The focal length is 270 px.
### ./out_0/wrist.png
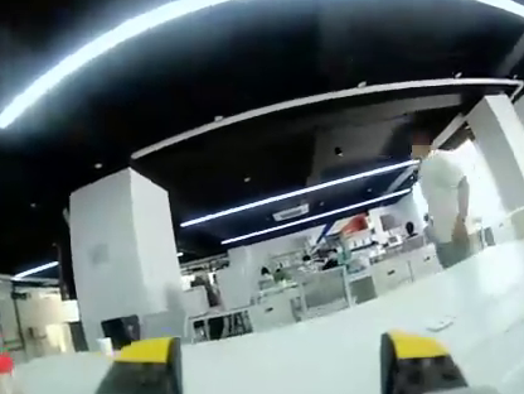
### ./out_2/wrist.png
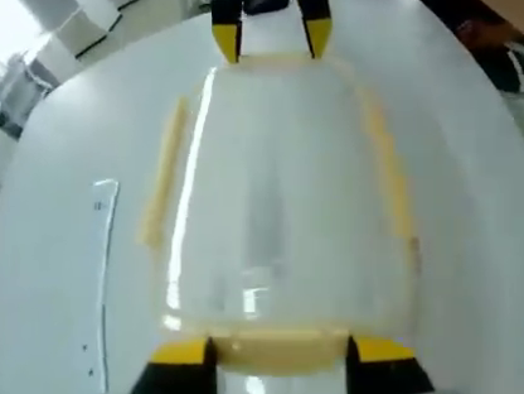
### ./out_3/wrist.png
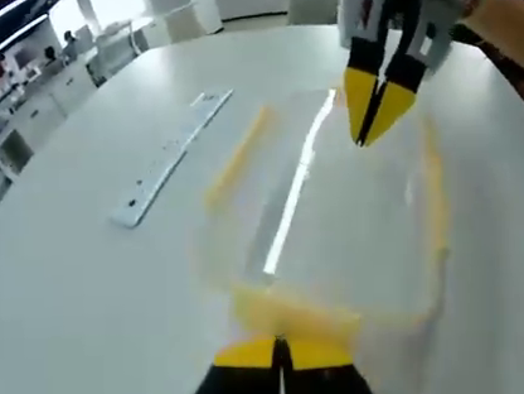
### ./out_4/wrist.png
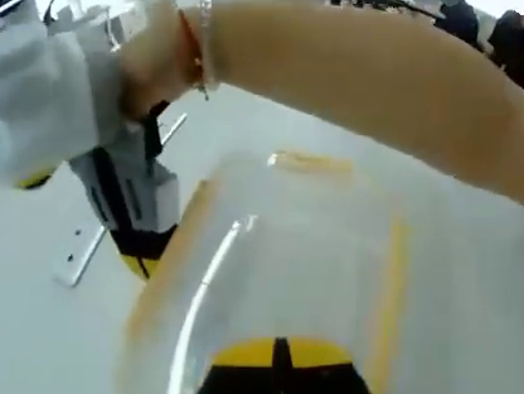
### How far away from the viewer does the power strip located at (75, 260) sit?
0.24 m

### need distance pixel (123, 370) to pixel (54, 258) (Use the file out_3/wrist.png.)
0.20 m

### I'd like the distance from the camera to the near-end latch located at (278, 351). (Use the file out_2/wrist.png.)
0.10 m

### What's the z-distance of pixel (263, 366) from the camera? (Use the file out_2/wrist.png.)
0.10 m

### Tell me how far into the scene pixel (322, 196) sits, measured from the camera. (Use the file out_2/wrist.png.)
0.20 m

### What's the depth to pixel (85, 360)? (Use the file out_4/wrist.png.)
0.17 m

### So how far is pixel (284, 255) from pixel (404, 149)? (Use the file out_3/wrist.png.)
0.18 m

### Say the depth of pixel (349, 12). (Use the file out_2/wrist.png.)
0.38 m

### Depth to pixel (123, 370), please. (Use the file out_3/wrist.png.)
0.17 m

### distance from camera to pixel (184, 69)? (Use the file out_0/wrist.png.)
2.27 m

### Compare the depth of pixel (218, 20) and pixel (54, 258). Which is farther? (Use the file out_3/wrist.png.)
Pixel (218, 20)

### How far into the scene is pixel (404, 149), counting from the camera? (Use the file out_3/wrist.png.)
0.26 m

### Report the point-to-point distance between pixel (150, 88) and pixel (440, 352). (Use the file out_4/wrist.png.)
0.27 m

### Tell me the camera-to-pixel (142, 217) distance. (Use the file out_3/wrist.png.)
0.28 m

